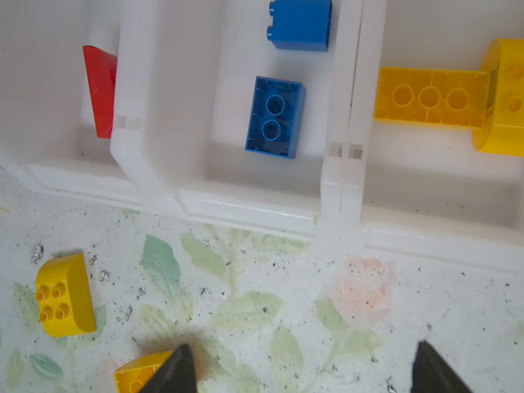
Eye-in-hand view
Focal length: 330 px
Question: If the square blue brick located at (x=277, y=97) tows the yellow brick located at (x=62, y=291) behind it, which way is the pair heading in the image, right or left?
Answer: right

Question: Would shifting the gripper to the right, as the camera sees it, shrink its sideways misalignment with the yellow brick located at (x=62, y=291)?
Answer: no

